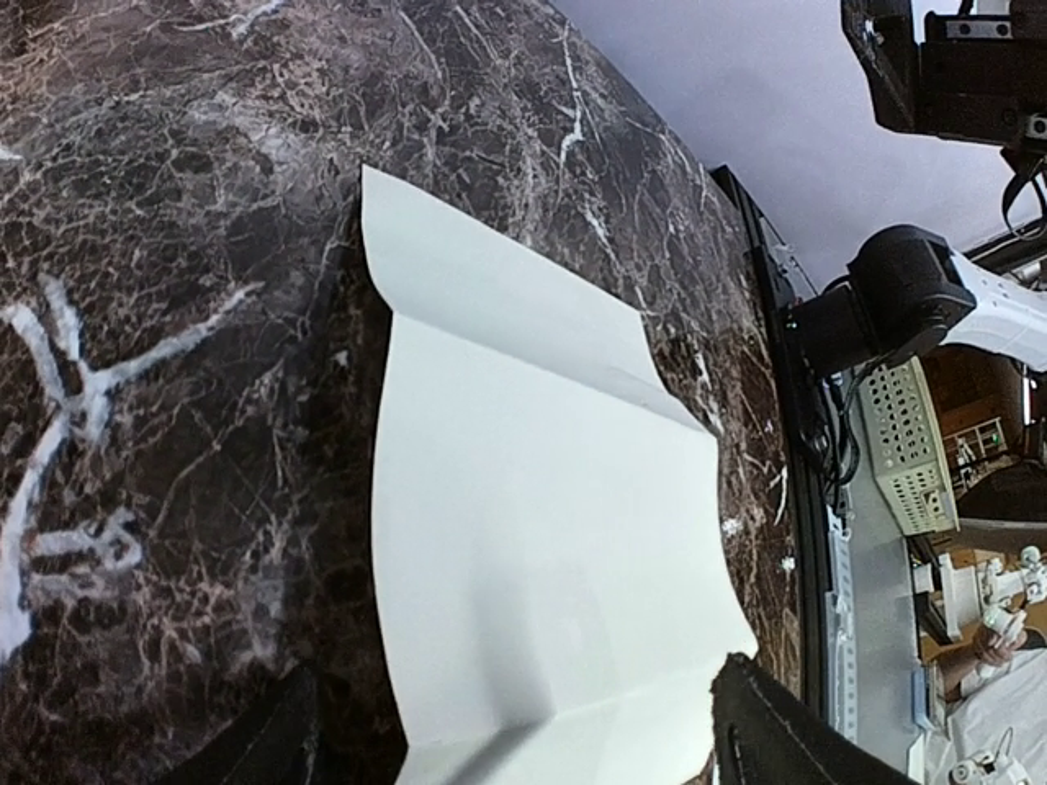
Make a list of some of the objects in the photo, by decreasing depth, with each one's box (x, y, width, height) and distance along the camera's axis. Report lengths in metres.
beige plastic basket: [859, 358, 100, 177], 0.516 m
white folded paper: [363, 167, 393, 618], 0.120 m

